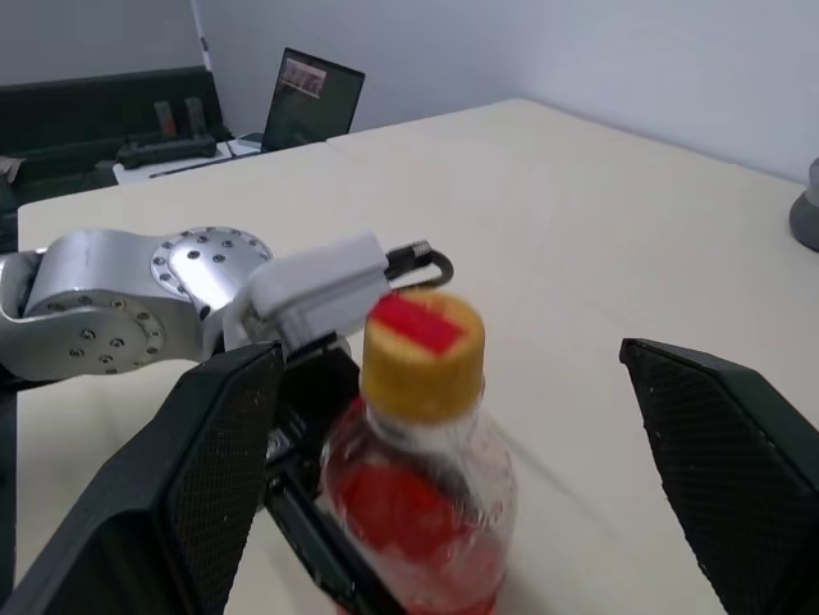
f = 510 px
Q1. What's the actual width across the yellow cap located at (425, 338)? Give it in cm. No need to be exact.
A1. 3 cm

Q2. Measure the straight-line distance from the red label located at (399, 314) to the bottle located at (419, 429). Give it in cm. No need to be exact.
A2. 3 cm

